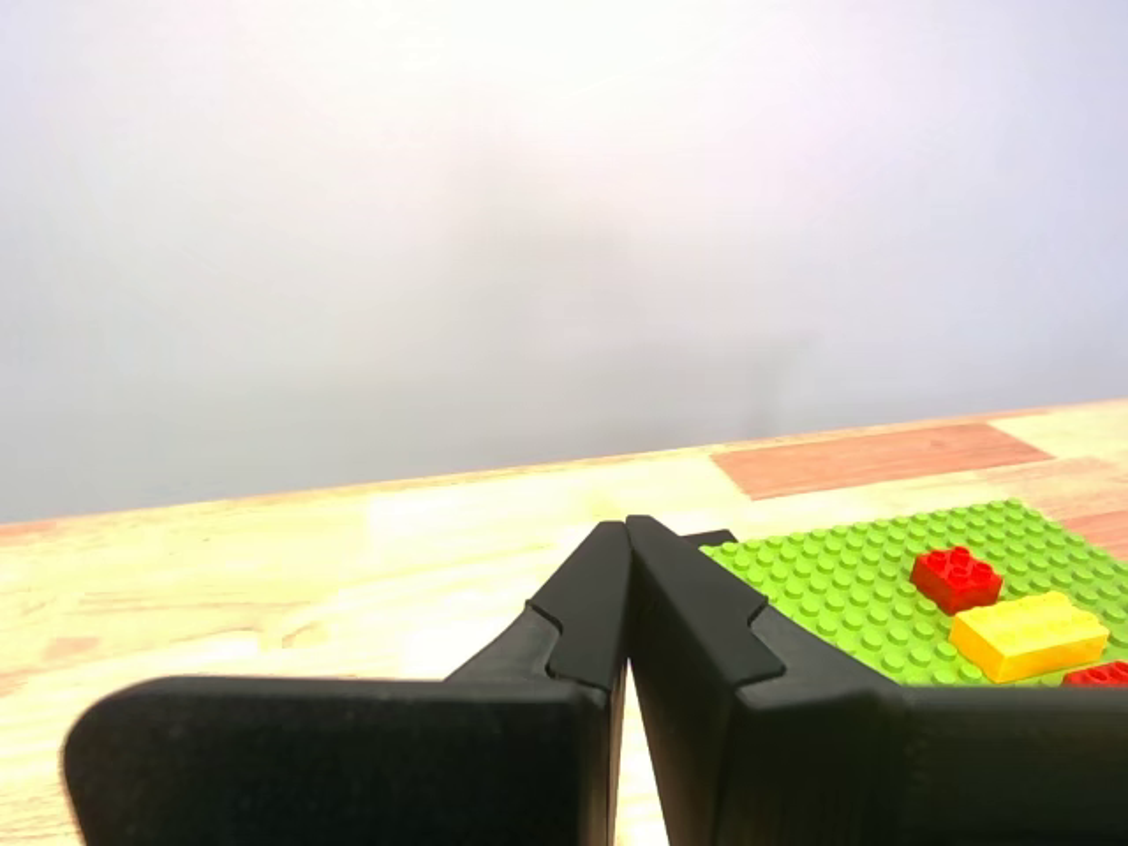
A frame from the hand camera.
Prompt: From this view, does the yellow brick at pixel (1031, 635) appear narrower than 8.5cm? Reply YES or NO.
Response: YES.

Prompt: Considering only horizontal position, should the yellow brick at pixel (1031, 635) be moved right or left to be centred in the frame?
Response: Left.

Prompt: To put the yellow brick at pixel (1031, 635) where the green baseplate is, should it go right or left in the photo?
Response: Left.

